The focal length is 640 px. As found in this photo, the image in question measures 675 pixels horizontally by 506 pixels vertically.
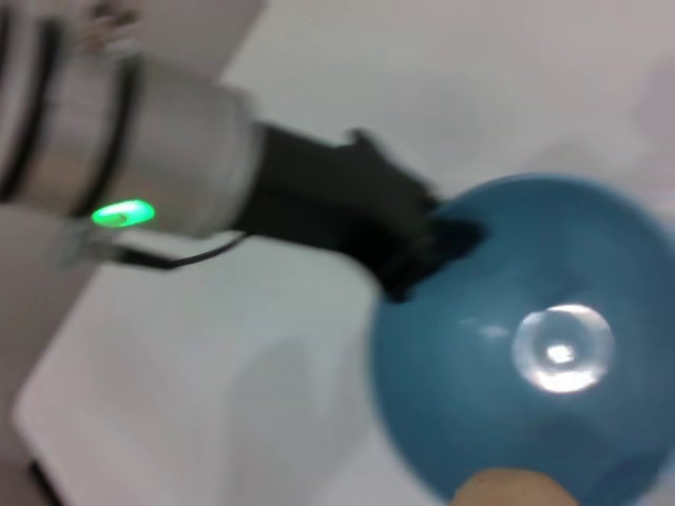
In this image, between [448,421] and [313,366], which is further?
[313,366]

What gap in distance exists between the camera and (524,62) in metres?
0.473

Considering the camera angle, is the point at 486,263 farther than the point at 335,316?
No

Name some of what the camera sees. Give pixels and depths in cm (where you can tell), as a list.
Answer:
- bowl (496,315): 35.8 cm
- ball (513,487)

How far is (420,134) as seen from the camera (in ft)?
1.652

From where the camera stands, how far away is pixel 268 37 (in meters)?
0.717

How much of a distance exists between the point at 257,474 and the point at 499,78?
1.104 feet

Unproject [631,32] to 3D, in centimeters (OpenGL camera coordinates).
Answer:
(19.0, 14.8, -42.9)

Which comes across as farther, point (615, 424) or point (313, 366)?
point (313, 366)

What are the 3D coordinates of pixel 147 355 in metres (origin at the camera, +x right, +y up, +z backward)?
(-0.179, -0.092, -0.582)

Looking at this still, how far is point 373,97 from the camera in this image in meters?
0.560

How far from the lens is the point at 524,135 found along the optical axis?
443mm

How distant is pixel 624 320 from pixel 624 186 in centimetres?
9.4

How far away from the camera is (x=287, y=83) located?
25.64 inches

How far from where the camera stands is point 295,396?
457 mm

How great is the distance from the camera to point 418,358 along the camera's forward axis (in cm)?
34.7

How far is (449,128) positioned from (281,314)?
19.5cm

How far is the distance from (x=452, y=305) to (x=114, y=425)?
0.357 metres
